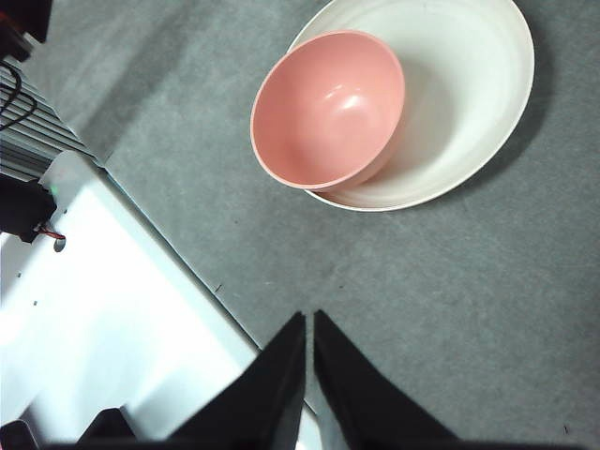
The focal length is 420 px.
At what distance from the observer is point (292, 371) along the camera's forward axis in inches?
3.50

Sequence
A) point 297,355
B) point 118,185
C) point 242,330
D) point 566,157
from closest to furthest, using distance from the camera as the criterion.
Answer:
point 297,355 → point 566,157 → point 242,330 → point 118,185

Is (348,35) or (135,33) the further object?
(135,33)

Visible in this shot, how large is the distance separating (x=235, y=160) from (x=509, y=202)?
0.783 feet

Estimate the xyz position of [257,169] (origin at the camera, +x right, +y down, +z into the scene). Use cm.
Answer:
(-4.6, -5.0, 38.8)

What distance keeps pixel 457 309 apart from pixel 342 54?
20.6cm

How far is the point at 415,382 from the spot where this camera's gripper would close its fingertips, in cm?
19.1

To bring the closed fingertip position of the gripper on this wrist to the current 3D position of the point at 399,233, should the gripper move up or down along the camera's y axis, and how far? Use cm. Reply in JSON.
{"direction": "up", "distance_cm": 2.2}

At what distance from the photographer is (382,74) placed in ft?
1.03

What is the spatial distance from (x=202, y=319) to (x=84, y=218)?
0.20 metres

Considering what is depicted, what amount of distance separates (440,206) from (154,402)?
0.29 meters

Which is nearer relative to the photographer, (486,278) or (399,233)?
(486,278)

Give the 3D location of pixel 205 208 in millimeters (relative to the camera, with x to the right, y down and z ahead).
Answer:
(-97, -14, 401)

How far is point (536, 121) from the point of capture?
0.29 meters

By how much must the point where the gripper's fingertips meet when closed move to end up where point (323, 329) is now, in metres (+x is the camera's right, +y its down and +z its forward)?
(0.003, -0.003, -0.015)

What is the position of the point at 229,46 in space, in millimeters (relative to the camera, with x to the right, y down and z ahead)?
(-82, -185, 443)

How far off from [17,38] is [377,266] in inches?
13.69

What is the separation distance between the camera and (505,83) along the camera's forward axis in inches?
11.67

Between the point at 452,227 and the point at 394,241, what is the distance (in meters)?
0.04

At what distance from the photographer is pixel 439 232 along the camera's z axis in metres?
0.30

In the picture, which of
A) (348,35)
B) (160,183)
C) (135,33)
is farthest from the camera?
(135,33)

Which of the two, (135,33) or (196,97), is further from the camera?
(135,33)

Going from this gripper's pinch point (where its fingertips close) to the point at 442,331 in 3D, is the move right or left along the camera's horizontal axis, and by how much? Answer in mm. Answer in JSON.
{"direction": "right", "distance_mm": 90}

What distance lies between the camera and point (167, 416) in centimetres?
35.8

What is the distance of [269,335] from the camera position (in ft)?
1.11

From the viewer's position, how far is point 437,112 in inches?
12.65

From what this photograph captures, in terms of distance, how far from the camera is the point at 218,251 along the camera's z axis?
382mm
